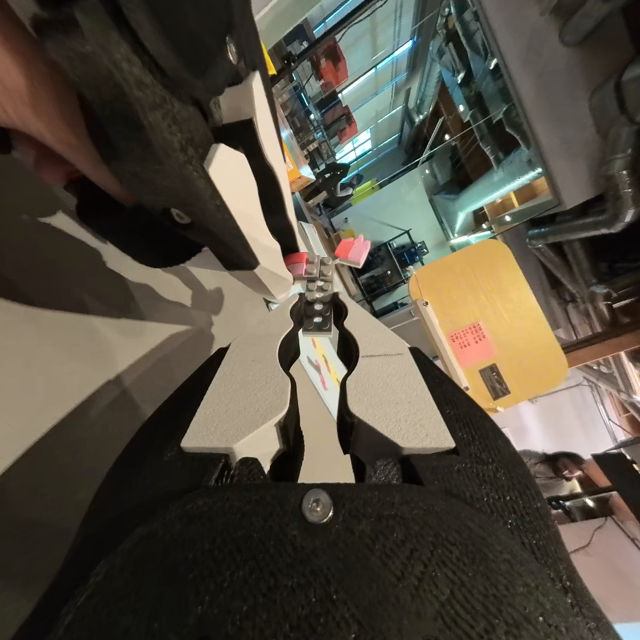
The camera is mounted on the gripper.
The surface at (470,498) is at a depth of 5 centimeters.
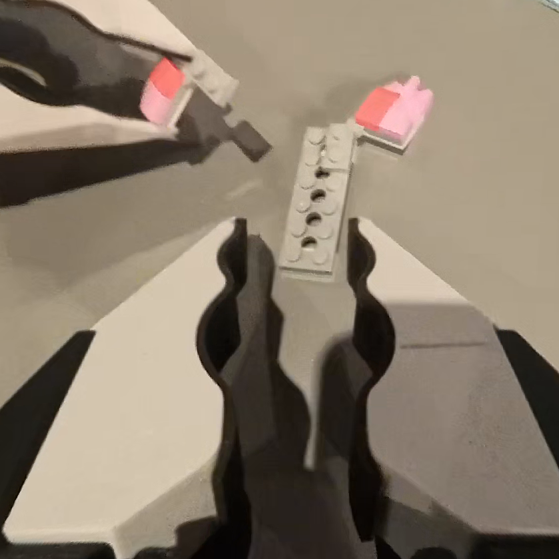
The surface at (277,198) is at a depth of 17 centimeters.
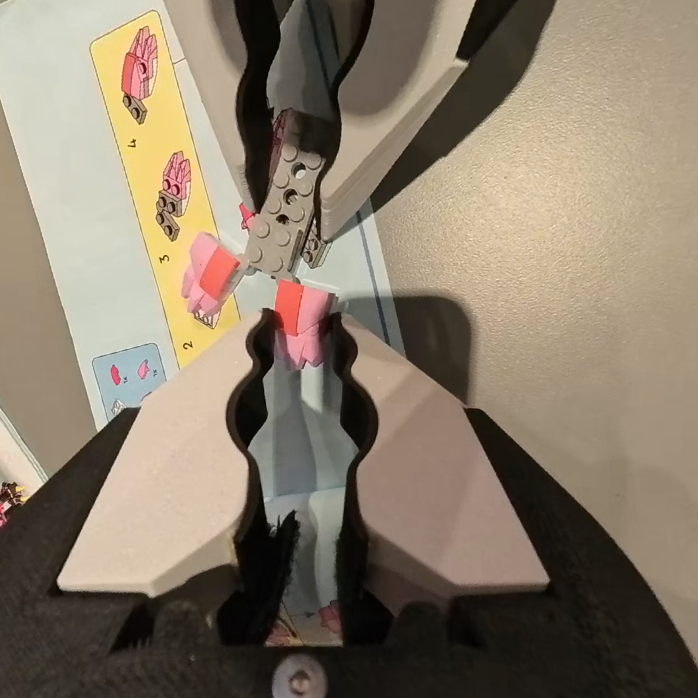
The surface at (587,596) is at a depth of 6 centimeters.
